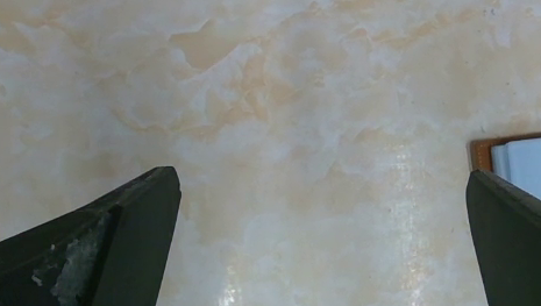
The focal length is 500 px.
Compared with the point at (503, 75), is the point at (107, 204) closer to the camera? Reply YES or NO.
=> YES
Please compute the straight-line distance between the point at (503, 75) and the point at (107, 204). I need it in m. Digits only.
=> 0.321
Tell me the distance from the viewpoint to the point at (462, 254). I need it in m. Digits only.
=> 0.346
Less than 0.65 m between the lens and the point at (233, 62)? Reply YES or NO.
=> YES
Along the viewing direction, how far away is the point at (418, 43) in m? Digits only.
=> 0.344
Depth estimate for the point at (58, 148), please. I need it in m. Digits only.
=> 0.315
